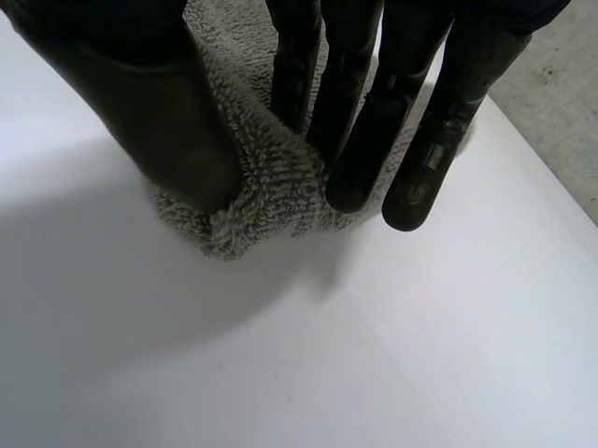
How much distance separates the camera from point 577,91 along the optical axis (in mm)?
513

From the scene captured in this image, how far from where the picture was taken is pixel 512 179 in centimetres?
46.1

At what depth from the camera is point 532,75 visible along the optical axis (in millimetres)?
540

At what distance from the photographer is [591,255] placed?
475 millimetres

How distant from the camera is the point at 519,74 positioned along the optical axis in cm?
54.9

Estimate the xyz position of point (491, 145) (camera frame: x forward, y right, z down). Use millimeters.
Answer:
(484, 259, -100)

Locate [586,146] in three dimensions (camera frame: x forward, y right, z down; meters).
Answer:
(0.524, 0.418, -0.108)

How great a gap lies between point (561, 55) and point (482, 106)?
12.3 centimetres

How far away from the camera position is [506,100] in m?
0.570

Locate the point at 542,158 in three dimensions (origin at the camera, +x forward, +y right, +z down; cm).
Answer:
(55.9, 37.8, -9.6)

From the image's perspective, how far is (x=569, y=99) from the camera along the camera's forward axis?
0.521m

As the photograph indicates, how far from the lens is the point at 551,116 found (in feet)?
1.768

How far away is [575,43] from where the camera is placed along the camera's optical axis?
501mm
